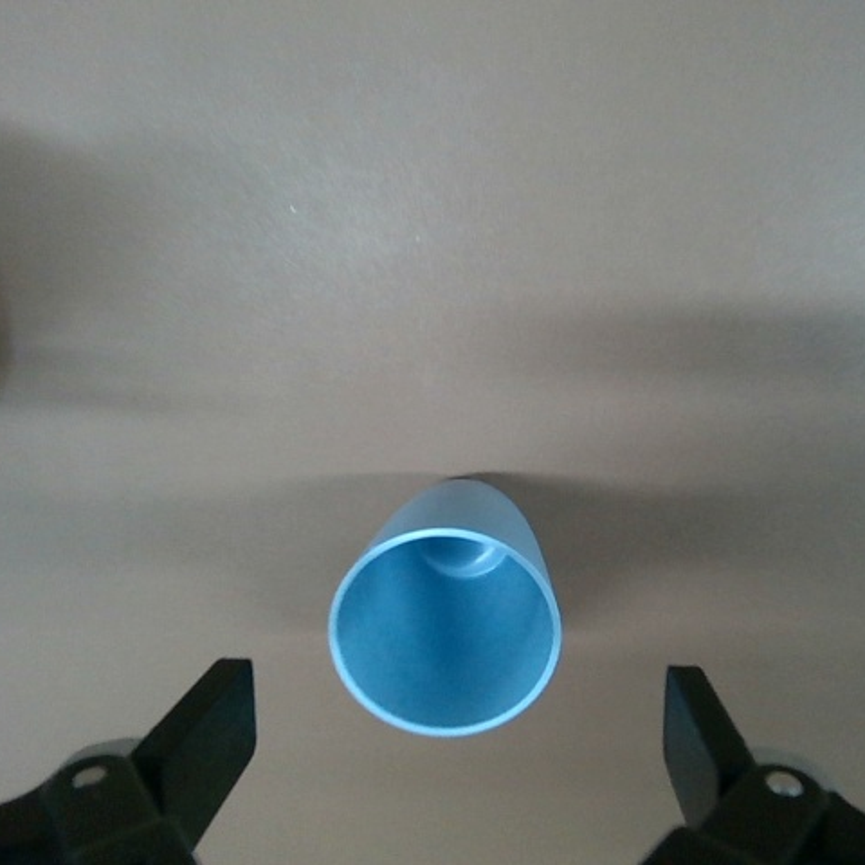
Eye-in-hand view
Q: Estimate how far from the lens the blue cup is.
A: 30.3 cm
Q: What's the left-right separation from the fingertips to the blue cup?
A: left by 1.5 cm
